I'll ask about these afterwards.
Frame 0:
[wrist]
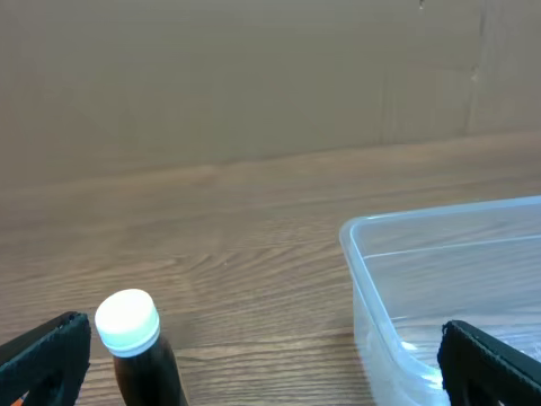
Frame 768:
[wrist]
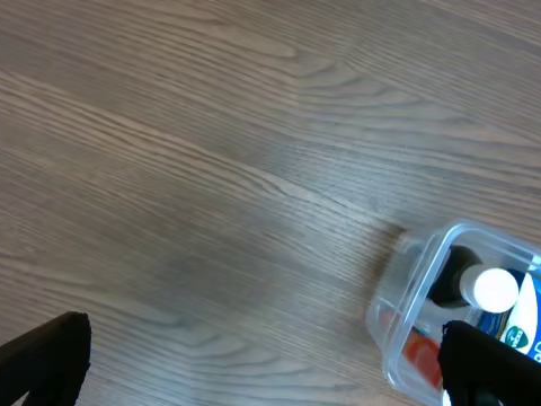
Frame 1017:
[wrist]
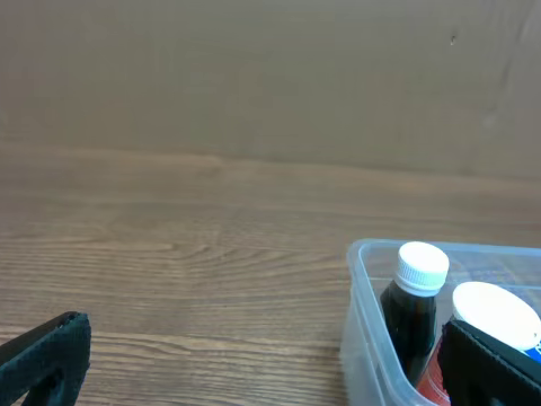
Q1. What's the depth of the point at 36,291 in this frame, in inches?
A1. 12.5 inches

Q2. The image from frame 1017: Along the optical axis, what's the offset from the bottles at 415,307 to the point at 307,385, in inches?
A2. 1.8 inches

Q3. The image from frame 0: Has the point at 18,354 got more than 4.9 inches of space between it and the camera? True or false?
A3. false

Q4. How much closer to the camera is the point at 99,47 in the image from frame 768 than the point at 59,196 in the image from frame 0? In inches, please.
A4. 8.3 inches

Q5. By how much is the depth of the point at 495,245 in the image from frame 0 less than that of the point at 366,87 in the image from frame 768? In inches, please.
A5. 3.3 inches

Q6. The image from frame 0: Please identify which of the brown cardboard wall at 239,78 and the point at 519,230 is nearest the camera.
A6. the point at 519,230

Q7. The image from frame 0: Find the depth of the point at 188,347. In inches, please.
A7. 11.6 inches

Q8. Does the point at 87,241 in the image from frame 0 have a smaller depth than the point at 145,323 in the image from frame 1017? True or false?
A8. false

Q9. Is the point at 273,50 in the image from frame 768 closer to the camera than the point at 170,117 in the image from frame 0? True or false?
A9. true

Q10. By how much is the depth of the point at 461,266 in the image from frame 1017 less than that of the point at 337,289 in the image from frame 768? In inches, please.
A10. 3.3 inches

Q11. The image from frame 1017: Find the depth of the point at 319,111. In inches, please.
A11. 22.9 inches

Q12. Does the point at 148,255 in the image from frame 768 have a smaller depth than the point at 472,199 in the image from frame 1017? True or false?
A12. true

